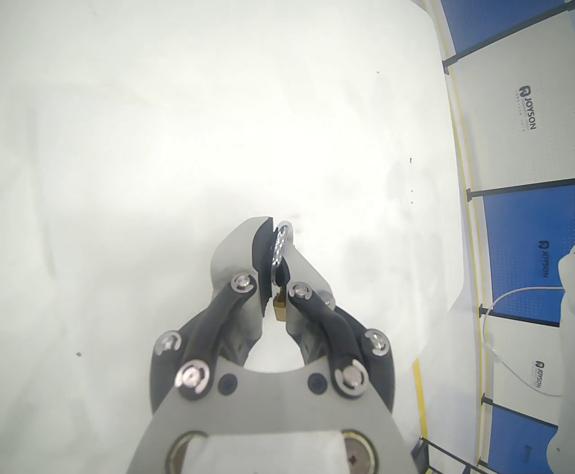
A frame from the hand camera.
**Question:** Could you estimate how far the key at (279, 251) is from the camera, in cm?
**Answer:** around 11.4 cm

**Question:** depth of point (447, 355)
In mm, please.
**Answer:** around 2013 mm

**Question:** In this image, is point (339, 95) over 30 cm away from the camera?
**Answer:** no

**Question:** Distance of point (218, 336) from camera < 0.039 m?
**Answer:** no

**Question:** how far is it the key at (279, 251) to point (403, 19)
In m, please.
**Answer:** around 0.454 m

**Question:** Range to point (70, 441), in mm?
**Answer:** around 104 mm

